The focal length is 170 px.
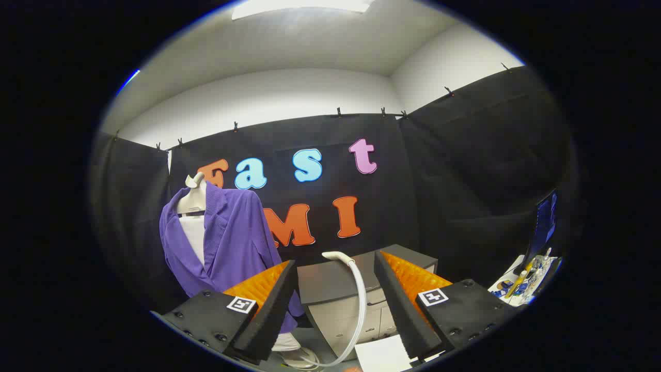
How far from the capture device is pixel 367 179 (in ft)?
4.20

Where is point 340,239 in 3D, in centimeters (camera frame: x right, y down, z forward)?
(3.9, 39.2, 118.3)

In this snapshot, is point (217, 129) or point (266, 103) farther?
point (266, 103)

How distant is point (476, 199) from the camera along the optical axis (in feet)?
2.95

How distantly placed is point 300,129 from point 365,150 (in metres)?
0.55

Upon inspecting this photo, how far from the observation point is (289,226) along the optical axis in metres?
1.11

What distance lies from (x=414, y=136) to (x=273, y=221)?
142.9 centimetres

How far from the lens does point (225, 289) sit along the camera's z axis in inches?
14.21

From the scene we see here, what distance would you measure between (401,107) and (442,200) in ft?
4.84

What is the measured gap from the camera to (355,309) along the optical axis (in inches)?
18.23

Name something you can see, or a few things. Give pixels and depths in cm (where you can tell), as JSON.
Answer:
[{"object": "dark screen", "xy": [545, 225]}, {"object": "pale dress form", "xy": [192, 199], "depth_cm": 42.1}, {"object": "cluttered counter", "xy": [508, 289]}, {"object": "purple jacket", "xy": [232, 243], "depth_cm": 41.4}, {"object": "white sheet", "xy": [382, 354]}, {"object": "grey cabinet", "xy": [335, 281], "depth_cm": 57.2}]

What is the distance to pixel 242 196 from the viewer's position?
46.8cm

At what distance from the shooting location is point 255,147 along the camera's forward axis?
111.9cm

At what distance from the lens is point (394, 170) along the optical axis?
1335 mm

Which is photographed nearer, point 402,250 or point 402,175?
point 402,250

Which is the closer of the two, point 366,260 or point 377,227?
point 366,260

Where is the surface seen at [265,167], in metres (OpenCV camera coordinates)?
(-0.487, -0.202, 1.106)

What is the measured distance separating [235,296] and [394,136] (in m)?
1.59
